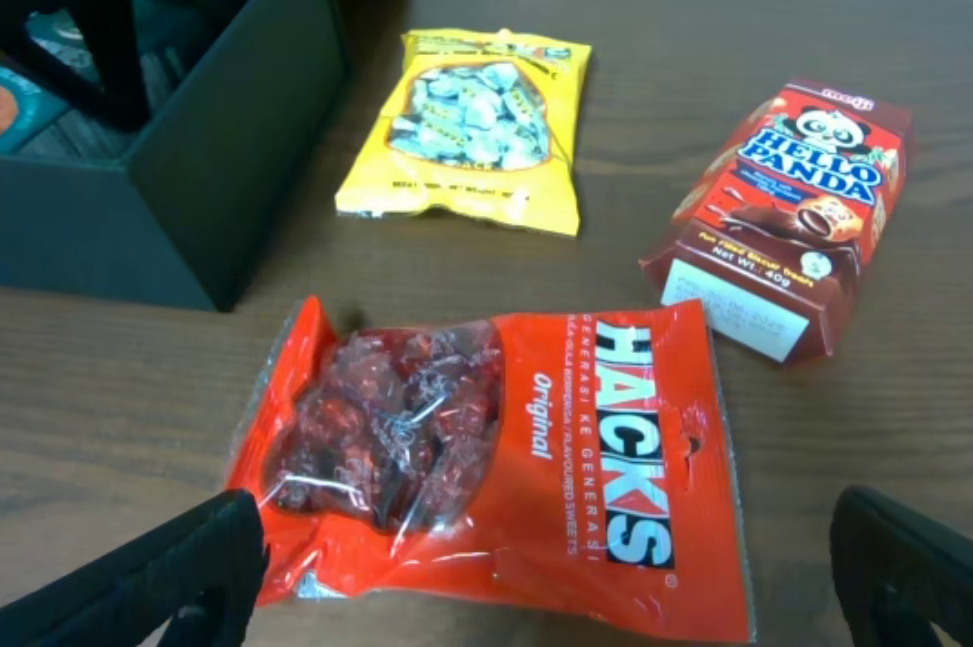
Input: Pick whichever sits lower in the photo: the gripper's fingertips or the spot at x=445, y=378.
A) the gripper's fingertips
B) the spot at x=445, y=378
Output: A) the gripper's fingertips
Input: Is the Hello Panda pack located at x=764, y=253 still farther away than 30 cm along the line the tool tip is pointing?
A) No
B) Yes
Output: A) No
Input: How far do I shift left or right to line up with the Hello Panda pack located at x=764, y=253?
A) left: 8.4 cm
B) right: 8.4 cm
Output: B) right: 8.4 cm
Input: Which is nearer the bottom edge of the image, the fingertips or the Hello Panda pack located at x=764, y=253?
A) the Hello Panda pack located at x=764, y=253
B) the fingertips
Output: B) the fingertips
